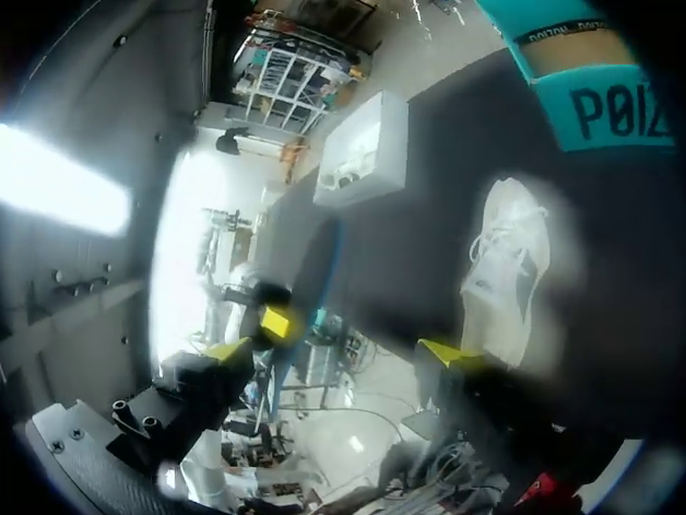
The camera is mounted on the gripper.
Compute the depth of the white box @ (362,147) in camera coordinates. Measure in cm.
It's 63.2 centimeters away.
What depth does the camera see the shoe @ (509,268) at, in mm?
Roughly 225 millimeters from the viewpoint.
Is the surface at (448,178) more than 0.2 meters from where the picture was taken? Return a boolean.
true
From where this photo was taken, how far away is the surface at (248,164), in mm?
About 4411 millimeters.
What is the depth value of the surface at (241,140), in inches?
Approximately 166.6 inches.
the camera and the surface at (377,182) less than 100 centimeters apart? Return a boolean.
true
